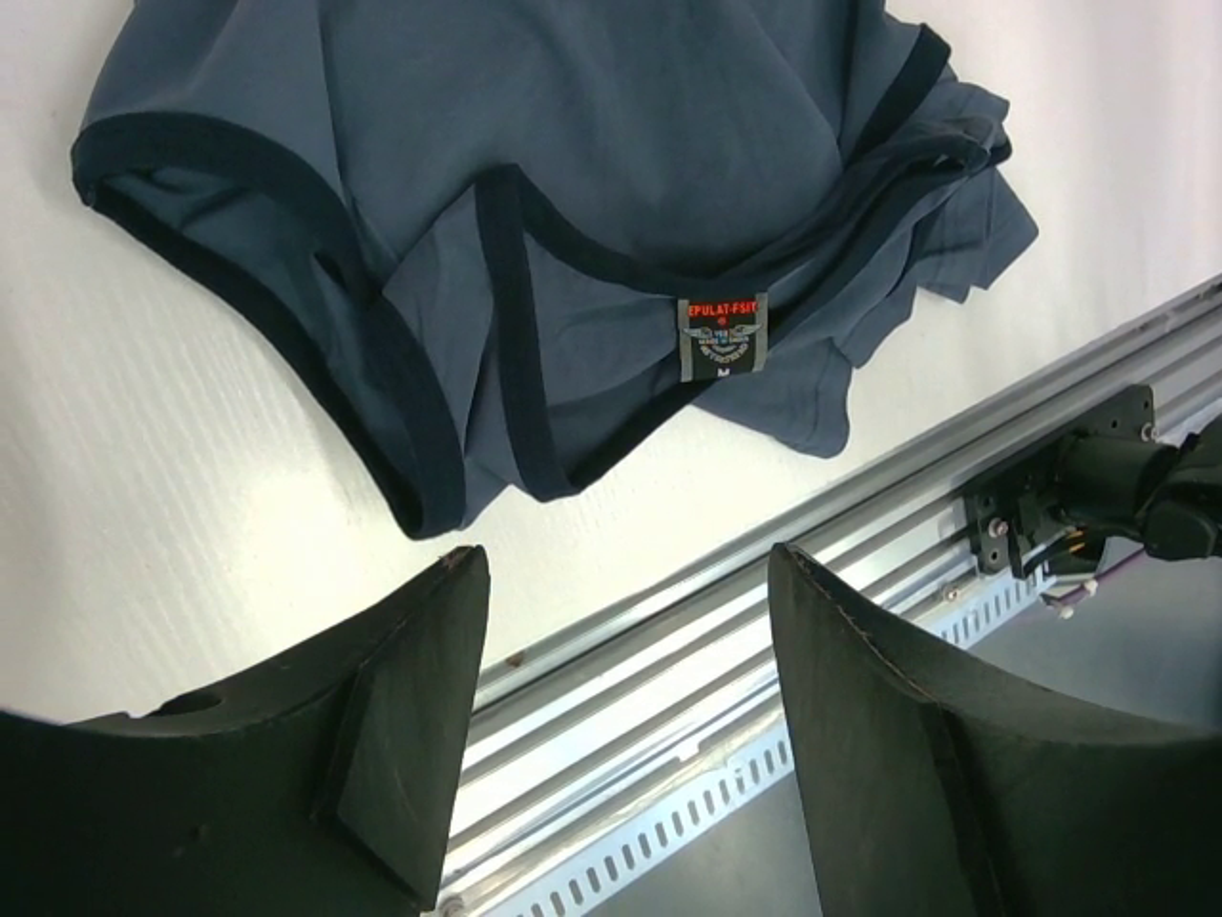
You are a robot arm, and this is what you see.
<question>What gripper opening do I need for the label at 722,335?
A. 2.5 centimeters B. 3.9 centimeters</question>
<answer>B. 3.9 centimeters</answer>
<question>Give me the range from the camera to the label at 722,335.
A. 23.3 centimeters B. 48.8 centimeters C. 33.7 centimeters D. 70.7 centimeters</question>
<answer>C. 33.7 centimeters</answer>
